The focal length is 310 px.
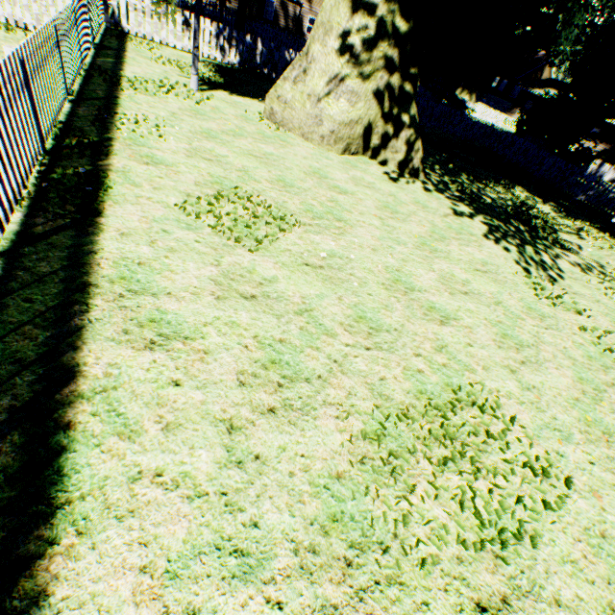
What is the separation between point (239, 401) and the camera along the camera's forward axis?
2.86 meters

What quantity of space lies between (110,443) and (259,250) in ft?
10.1

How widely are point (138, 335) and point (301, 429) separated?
5.95 feet

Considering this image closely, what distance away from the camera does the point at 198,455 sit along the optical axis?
7.99ft

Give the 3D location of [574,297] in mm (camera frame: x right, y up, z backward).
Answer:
(6165, 233, -7109)

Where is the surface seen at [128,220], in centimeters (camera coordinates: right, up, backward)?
(-244, 118, -418)

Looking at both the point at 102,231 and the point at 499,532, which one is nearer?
the point at 499,532

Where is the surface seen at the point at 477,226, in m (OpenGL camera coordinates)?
(4.78, 2.29, -8.66)

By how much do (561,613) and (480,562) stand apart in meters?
0.68

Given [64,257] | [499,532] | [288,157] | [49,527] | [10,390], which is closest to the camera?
[49,527]

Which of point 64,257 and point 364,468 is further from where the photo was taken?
point 64,257

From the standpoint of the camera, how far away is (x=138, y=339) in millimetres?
2982

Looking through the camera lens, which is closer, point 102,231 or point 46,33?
point 102,231

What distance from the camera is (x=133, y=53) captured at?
33.9 ft

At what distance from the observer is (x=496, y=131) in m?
20.3

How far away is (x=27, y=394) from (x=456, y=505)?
3.71m

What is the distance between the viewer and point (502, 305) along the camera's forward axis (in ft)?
18.8

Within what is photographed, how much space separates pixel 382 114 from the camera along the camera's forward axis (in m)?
9.16

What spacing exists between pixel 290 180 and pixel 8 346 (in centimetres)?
573

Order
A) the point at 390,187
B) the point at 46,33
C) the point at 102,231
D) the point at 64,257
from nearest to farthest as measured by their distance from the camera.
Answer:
the point at 64,257 < the point at 102,231 < the point at 46,33 < the point at 390,187

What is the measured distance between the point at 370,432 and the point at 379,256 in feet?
11.4

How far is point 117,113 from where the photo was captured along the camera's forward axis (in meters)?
6.46

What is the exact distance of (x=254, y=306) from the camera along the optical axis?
3.77 meters
